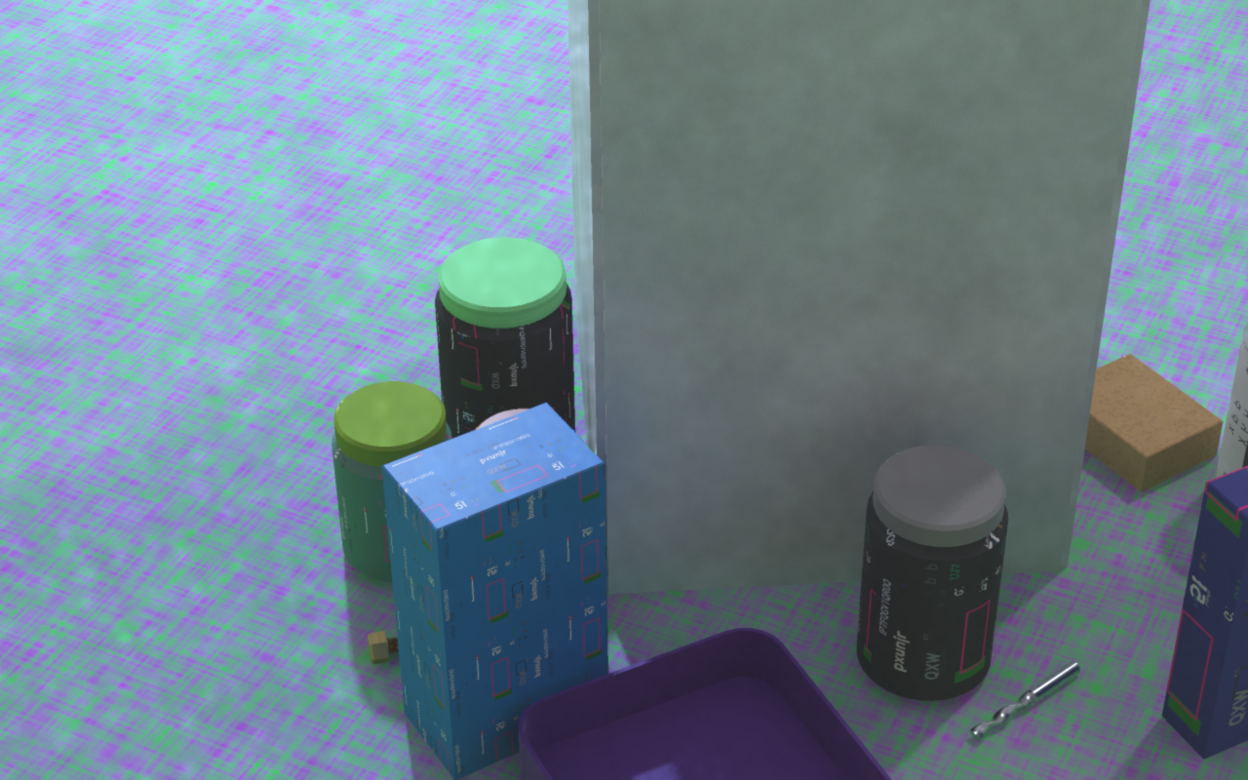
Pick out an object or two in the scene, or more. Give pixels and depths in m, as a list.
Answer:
- box (496, 580): 1.184 m

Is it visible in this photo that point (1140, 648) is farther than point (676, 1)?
Yes

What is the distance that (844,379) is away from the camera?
1.277m

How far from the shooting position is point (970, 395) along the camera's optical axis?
129.0cm

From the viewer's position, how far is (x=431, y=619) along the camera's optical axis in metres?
1.194

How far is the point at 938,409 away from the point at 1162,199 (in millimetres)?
459

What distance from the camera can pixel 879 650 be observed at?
128.1 cm

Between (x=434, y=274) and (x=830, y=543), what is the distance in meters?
0.395

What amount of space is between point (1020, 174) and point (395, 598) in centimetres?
38.7

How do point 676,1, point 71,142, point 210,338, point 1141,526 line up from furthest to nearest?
point 71,142, point 210,338, point 1141,526, point 676,1

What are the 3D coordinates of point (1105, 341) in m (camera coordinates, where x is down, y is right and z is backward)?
(-0.031, 0.313, -1.547)

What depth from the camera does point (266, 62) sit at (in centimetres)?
183.4

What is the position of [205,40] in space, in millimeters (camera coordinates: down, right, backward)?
(-274, -328, -1862)

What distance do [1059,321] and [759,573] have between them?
0.759ft

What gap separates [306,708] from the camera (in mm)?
1294

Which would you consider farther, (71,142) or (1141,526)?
(71,142)

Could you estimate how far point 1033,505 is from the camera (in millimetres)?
1343

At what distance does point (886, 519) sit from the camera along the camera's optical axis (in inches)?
48.45
